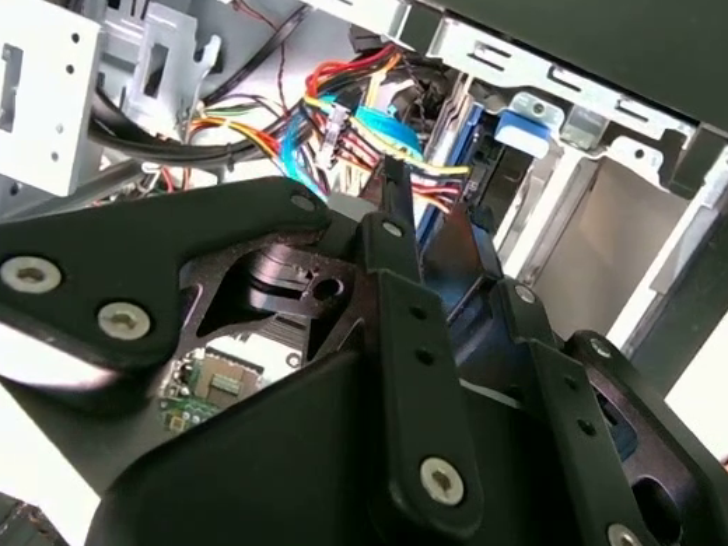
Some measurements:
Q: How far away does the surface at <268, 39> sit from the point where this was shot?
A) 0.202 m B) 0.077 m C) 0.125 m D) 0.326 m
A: D
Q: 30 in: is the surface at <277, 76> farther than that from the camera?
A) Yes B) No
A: B
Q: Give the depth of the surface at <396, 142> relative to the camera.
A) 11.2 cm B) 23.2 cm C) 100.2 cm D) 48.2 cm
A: B
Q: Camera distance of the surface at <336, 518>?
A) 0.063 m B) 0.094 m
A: A
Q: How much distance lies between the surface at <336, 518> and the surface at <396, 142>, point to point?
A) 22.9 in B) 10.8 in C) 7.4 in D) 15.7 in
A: C
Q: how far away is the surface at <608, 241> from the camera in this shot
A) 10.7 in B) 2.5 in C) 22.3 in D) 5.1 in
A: A
